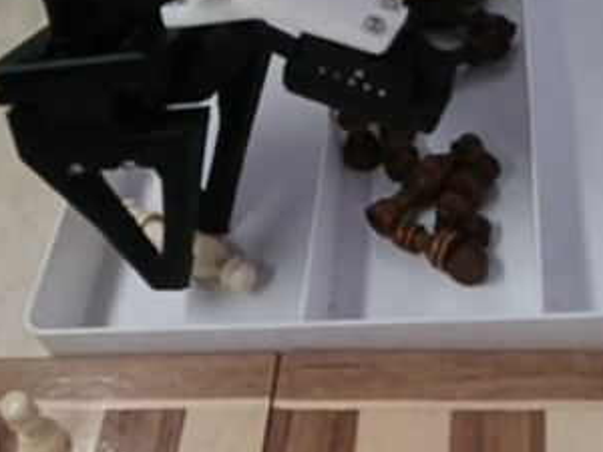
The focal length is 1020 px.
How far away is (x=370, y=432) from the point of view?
0.32 meters

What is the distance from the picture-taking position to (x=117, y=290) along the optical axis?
1.351ft

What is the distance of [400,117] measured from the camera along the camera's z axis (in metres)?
0.33

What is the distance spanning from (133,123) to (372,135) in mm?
122

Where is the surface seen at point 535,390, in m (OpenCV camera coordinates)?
(0.074, 0.052, 0.317)

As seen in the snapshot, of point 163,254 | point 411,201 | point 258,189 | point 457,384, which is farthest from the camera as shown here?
point 258,189

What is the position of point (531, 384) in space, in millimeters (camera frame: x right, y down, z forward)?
(73, 50, 318)

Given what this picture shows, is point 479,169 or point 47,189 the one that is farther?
point 47,189

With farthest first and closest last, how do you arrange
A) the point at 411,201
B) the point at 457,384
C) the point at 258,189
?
the point at 258,189, the point at 411,201, the point at 457,384

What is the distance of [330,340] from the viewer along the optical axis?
0.34m

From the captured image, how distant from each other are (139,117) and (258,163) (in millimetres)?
114

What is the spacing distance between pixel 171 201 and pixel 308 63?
0.221 ft

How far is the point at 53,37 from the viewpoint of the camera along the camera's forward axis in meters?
0.34

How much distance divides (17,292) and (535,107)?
23.4cm

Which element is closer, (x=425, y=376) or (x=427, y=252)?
(x=425, y=376)

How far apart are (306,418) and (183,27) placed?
134 mm

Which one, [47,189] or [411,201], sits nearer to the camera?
[411,201]

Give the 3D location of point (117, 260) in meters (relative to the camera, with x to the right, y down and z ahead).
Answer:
(-0.076, 0.014, 0.420)

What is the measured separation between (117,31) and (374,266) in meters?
0.13

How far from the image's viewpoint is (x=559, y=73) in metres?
0.45

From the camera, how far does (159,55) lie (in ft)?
1.02

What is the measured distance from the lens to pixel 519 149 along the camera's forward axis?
41.8 cm

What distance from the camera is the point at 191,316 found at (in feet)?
1.30
